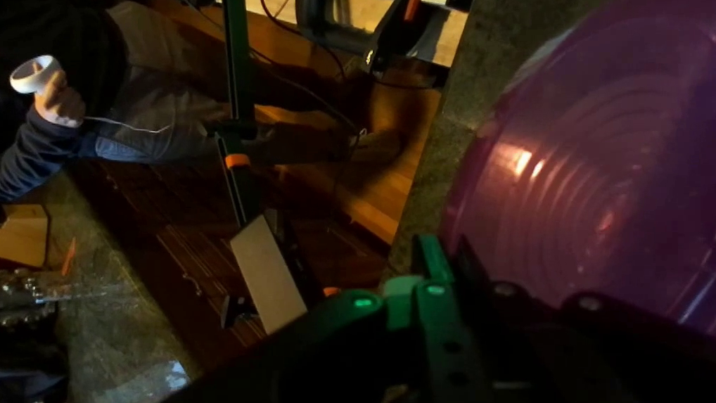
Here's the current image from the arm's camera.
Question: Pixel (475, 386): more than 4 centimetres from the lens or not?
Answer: Yes

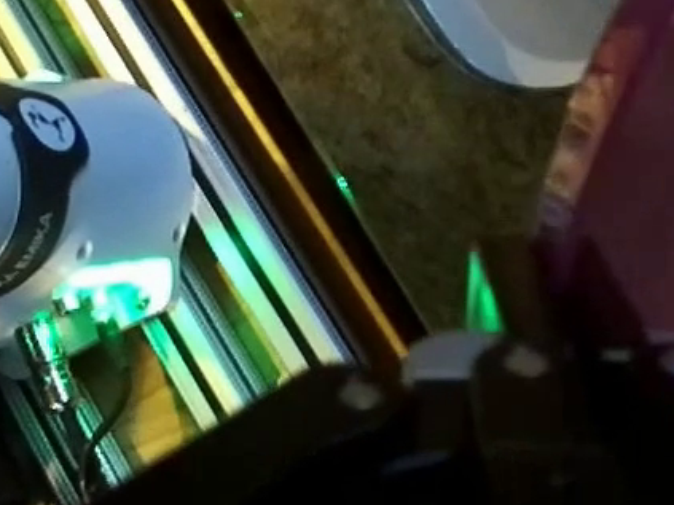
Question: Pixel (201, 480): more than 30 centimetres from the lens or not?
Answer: No

